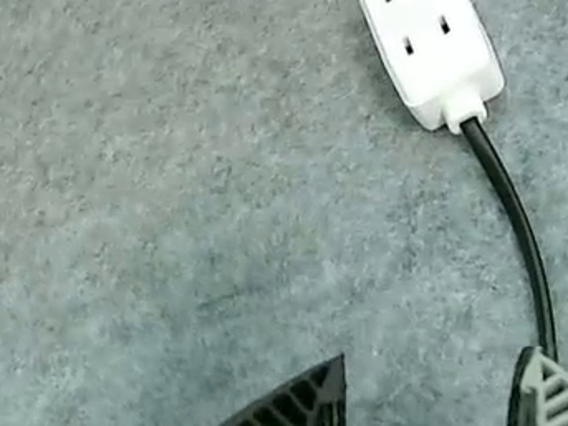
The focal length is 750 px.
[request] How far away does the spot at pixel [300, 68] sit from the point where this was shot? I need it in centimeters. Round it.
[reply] 26
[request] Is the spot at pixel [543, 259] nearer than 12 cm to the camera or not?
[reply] no
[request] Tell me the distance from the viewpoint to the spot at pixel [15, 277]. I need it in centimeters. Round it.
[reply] 30
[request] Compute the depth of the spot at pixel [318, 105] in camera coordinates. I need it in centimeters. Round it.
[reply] 25
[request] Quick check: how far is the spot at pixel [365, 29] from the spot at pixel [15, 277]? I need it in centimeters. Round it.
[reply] 16
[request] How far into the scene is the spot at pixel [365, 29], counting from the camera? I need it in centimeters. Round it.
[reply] 25
